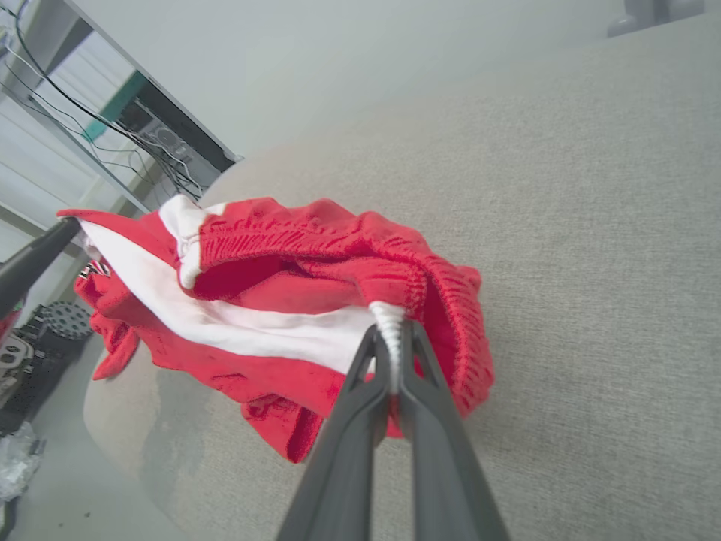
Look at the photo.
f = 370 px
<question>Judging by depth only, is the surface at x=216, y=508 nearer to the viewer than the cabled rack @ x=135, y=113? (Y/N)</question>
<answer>Y</answer>
